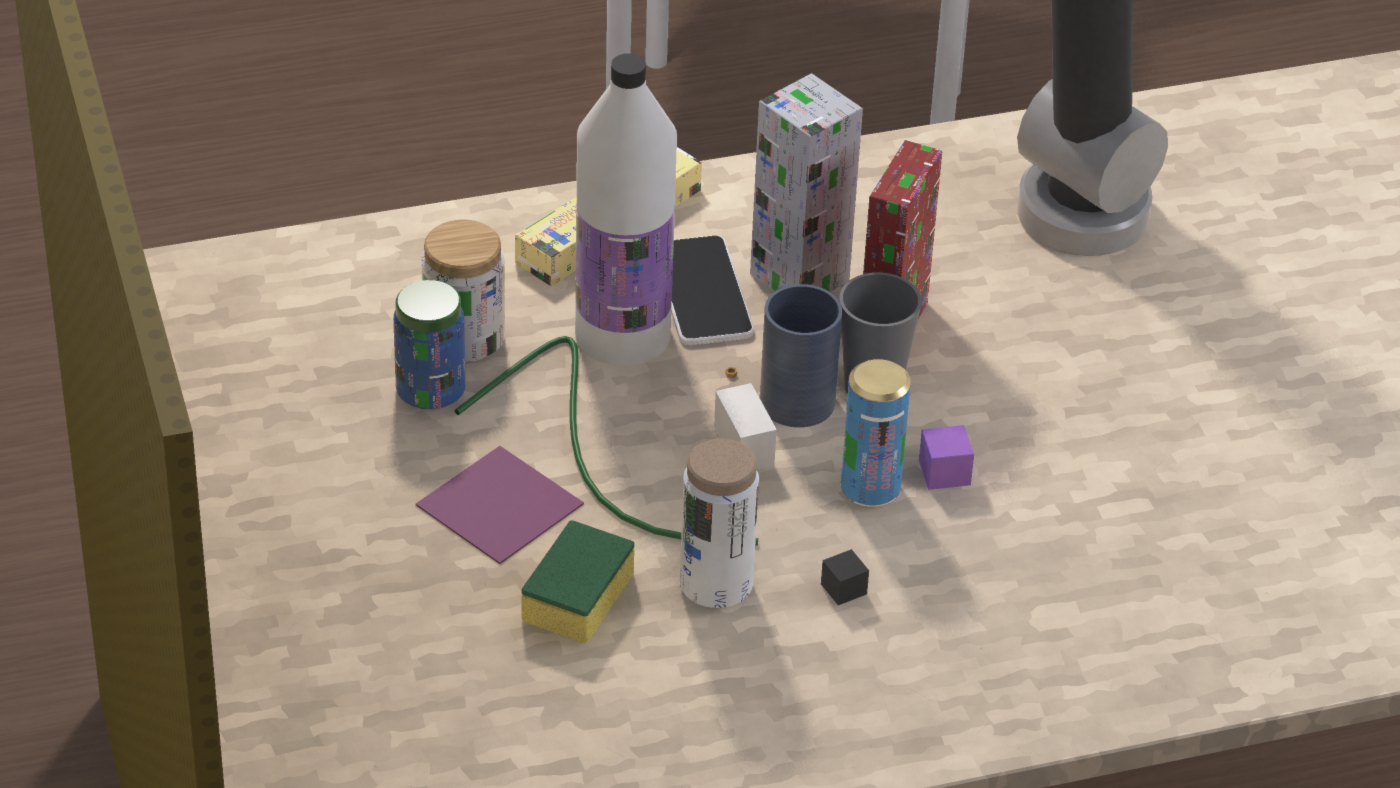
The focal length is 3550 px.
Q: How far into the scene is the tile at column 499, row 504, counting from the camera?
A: approx. 10.2 ft
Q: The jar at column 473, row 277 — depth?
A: approx. 10.4 ft
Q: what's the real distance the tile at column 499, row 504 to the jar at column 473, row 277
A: approx. 0.7 ft
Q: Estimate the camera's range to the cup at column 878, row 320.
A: approx. 10.6 ft
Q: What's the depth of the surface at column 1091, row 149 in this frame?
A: approx. 10.9 ft
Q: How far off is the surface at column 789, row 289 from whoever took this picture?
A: approx. 10.4 ft
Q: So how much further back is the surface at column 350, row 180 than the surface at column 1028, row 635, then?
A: approx. 4.5 ft
